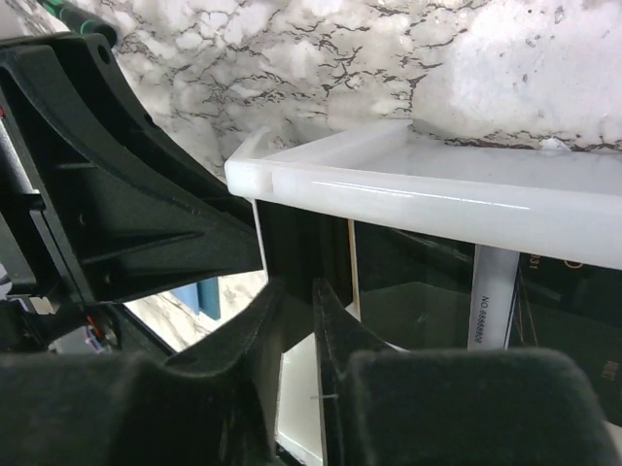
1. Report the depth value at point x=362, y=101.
Depth: 0.16 meters.
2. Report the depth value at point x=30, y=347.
Depth: 0.50 meters.
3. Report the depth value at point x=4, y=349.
Depth: 0.47 meters.
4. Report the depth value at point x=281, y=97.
Depth: 0.19 meters.
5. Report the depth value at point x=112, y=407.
Depth: 0.03 meters.
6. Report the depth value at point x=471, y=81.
Depth: 0.13 meters.
